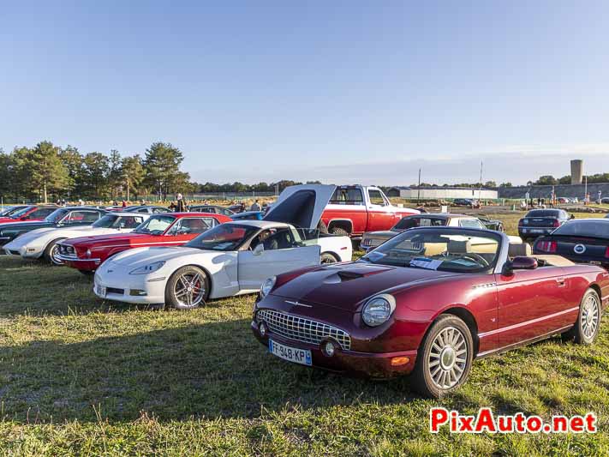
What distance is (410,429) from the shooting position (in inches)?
142

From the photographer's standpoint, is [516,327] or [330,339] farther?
[516,327]

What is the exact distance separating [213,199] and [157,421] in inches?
2834

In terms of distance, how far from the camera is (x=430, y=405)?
400 centimetres

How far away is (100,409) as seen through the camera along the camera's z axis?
388 centimetres

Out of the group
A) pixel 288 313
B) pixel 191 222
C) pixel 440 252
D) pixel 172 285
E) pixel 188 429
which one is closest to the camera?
pixel 188 429

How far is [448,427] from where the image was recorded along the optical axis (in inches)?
145

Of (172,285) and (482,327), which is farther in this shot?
(172,285)

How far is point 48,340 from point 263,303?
2.92 meters

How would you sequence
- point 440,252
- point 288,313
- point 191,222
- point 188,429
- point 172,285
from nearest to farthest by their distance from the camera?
point 188,429 → point 288,313 → point 440,252 → point 172,285 → point 191,222

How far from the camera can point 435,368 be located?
13.6ft

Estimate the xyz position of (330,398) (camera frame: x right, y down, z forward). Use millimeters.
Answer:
(209, 1379, 4162)

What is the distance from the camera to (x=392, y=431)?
11.7ft

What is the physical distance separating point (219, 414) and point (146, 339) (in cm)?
240

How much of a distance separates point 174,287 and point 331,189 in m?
5.16

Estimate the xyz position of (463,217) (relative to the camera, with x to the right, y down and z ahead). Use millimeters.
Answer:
(3833, -267, 12342)

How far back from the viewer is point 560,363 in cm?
516

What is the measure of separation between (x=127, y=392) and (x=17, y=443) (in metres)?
1.00

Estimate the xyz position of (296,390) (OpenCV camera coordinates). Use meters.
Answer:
(-0.07, 1.37, 4.33)

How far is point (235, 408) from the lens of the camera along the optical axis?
3.93 meters

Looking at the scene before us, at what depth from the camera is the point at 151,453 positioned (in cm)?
324

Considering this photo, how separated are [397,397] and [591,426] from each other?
1396 millimetres

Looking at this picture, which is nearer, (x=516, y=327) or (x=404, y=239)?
(x=516, y=327)
